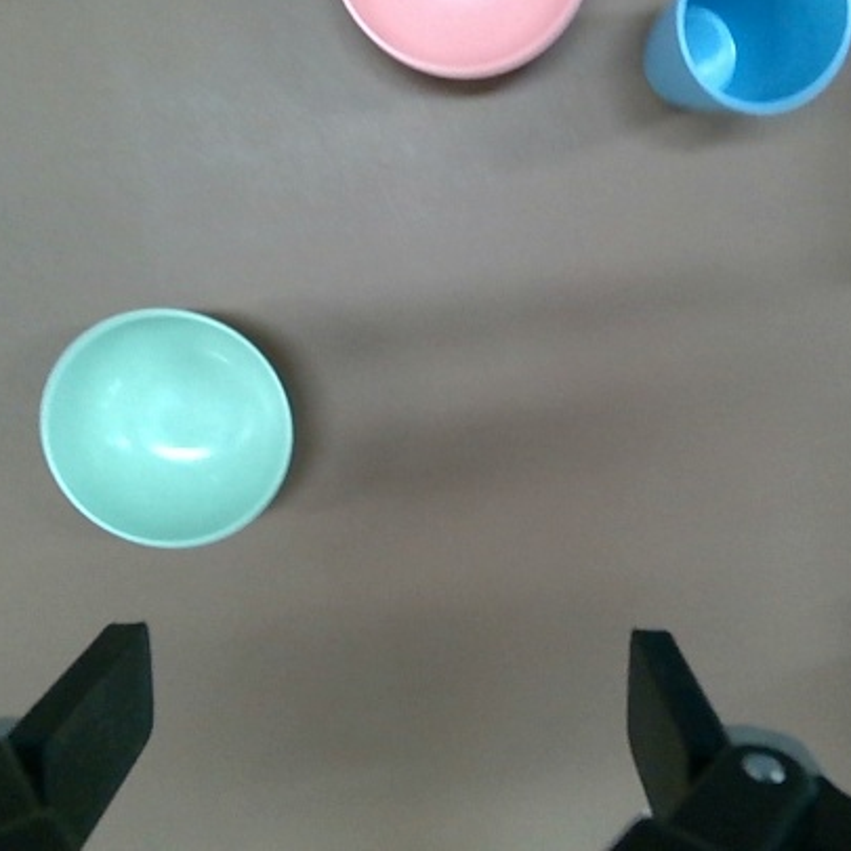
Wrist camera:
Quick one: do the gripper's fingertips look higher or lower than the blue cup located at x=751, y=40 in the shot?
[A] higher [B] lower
[B] lower
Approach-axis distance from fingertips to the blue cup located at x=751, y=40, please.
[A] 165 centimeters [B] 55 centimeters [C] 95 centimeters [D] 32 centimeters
[D] 32 centimeters
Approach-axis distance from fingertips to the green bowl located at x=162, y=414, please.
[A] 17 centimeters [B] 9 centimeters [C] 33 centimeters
[C] 33 centimeters
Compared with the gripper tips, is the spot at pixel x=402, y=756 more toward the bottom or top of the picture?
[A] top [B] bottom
[B] bottom
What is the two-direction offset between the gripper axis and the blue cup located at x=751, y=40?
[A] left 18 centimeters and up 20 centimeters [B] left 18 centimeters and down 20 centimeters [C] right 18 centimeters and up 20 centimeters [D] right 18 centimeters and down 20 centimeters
[C] right 18 centimeters and up 20 centimeters
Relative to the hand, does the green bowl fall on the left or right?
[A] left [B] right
[A] left
